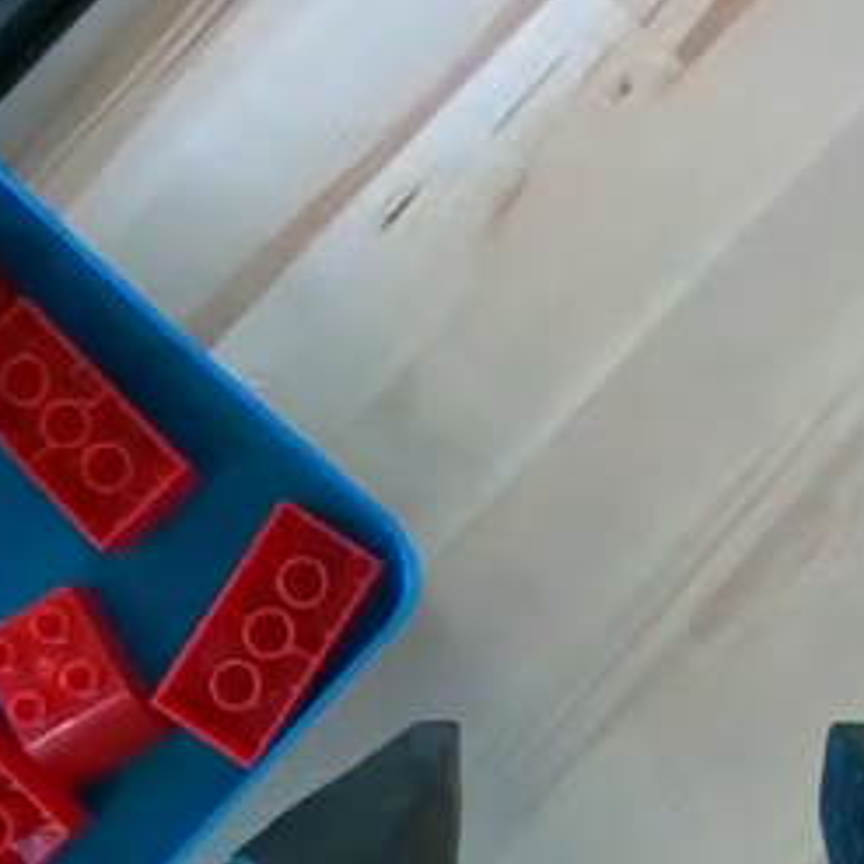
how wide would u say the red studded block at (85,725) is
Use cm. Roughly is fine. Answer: Around 3 centimeters, I'd say.
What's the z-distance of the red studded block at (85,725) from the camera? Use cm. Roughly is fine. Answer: Its depth is about 30 centimeters.
